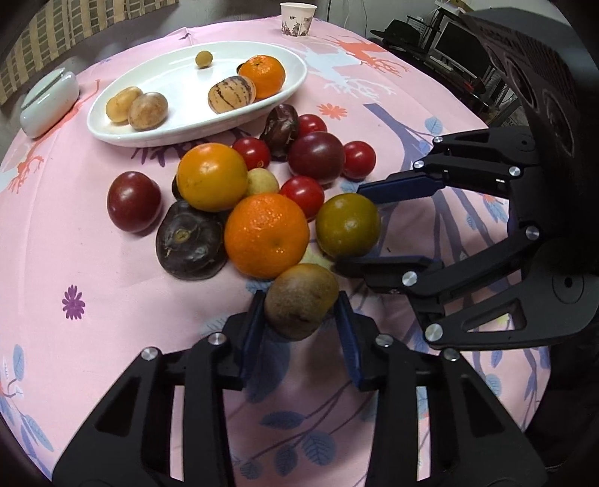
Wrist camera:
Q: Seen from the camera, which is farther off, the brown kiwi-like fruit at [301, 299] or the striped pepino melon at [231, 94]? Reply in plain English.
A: I'd go with the striped pepino melon.
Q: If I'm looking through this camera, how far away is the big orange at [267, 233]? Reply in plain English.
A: The camera is 10.6 cm from the big orange at [267, 233].
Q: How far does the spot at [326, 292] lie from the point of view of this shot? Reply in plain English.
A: 10.0 cm.
